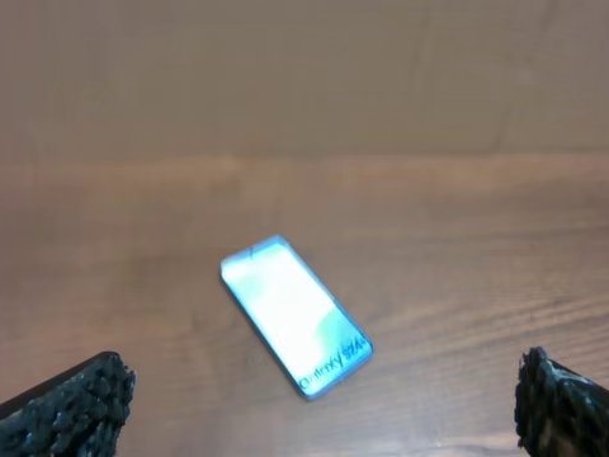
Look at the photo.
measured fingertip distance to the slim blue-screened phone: 27.8cm
